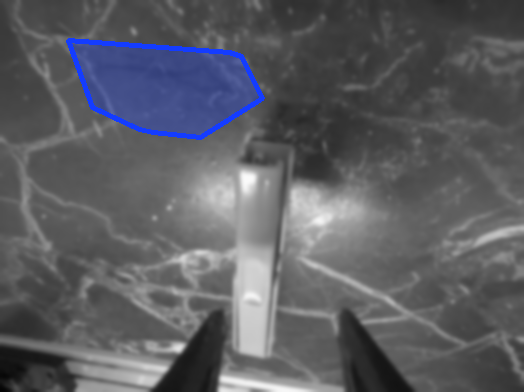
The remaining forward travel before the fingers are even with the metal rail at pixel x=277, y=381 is 5.6 cm.
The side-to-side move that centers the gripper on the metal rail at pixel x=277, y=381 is 0.4 cm left.
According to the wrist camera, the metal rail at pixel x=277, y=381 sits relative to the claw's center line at 16.3 cm down.
